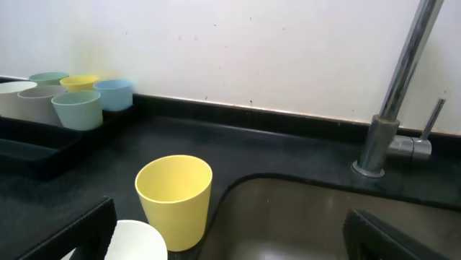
(1) the faucet at x=385, y=144 less than 100 mm from the end effector fingertips
(Y/N)
Solution: N
(2) How far ahead of the fingertips, along the gripper's axis, is the yellow cup at x=173, y=180?
Solution: around 148 mm
(3) left or right of the gripper, the yellow cup at x=173, y=180?
Solution: left
